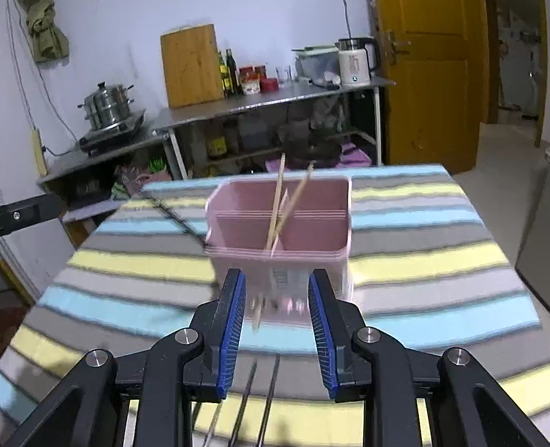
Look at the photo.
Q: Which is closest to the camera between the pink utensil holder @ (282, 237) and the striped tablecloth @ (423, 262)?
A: the pink utensil holder
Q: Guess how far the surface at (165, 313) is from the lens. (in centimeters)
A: approximately 36.9 cm
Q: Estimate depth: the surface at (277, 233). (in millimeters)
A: approximately 305 mm
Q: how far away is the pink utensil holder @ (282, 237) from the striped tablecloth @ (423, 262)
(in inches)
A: approximately 7.8 in
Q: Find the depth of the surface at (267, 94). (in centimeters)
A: approximately 139.2 cm
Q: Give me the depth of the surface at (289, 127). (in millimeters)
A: approximately 1643 mm
